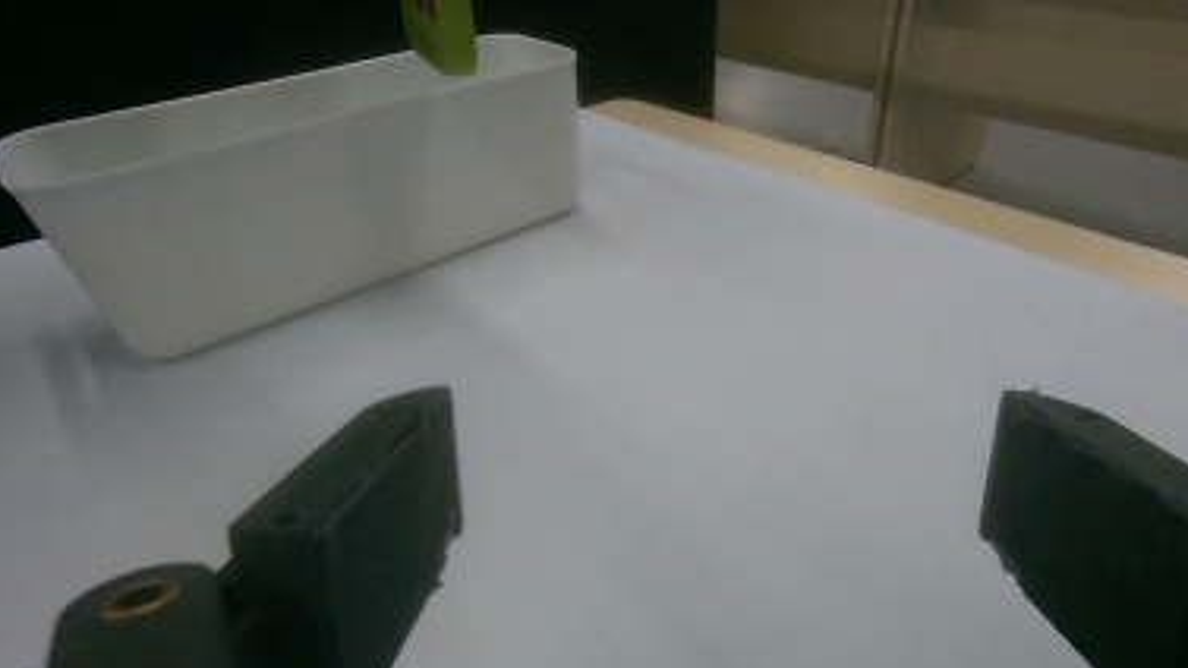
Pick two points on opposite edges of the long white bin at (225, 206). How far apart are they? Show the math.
True span ≈ 25.6 cm
Edges: (59, 251), (574, 146)
Apparent span = √((574 − 59)² + (251 − 146)²) = 526 px
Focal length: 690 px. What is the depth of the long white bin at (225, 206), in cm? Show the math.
Distance = focal length × true span ÷ apparent span = 690 × 25.6 ÷ 526 = 33.6 cm
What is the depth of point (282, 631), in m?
0.063
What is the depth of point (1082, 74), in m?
1.379
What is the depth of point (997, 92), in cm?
152.1
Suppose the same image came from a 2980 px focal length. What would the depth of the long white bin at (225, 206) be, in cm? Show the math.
Distance = focal length × true span ÷ apparent span = 2980 × 25.6 ÷ 526 = 145.0 cm
